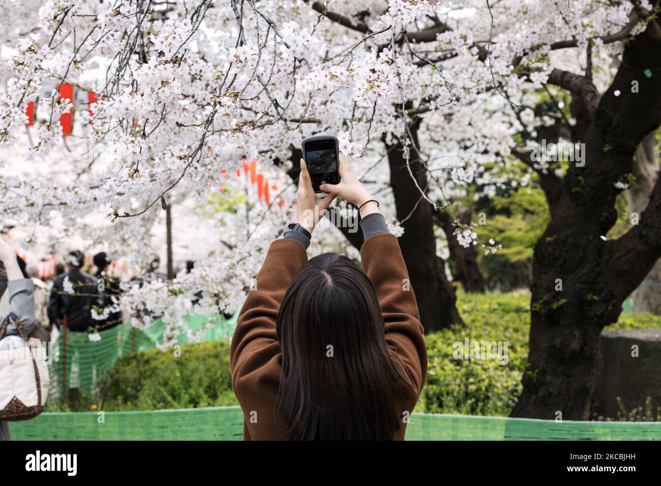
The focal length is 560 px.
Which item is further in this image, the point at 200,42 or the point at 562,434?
the point at 200,42

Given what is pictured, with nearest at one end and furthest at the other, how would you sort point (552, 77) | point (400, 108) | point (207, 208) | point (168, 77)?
point (168, 77), point (400, 108), point (552, 77), point (207, 208)

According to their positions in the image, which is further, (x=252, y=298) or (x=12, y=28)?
(x=12, y=28)

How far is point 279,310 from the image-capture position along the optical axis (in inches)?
53.9

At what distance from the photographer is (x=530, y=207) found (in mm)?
14750

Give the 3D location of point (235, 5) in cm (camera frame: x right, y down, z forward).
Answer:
(-38, -94, 221)

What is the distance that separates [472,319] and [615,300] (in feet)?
15.3

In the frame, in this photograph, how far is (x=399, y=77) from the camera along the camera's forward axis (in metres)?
2.11

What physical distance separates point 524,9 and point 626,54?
94 centimetres

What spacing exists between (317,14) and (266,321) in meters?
3.94

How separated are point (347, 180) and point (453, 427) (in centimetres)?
261

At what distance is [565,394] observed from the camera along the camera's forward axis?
4.41 metres

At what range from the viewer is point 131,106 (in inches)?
86.7

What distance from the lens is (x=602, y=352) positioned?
244 inches

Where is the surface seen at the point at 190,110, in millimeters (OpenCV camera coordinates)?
(-893, -847, 3568)

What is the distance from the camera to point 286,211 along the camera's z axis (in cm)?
522

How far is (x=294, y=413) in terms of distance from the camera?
1301 millimetres

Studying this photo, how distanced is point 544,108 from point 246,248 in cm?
1197

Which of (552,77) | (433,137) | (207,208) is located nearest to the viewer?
(552,77)

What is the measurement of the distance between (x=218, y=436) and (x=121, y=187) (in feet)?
7.36

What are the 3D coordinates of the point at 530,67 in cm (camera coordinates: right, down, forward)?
(164, -145, 461)

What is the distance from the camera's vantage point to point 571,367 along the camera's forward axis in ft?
14.6

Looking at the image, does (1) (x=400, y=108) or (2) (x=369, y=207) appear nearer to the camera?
(2) (x=369, y=207)
